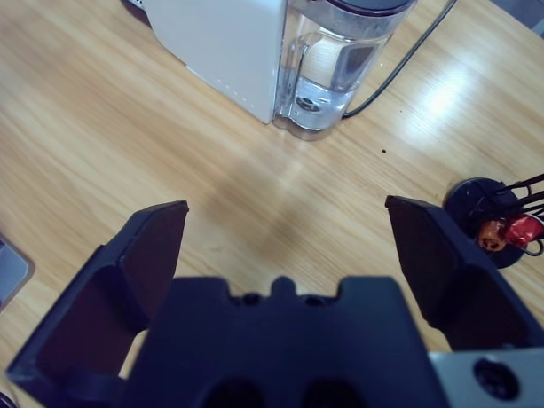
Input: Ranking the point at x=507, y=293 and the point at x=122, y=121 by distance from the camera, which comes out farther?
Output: the point at x=122, y=121
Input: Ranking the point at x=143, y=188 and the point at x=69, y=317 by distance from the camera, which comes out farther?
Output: the point at x=143, y=188
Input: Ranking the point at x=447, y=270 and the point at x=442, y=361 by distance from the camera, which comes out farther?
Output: the point at x=447, y=270
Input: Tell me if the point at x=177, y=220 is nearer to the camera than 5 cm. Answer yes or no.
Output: no
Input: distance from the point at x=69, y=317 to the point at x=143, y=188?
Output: approximately 25.3 cm
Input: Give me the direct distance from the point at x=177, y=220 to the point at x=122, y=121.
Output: approximately 26.0 cm
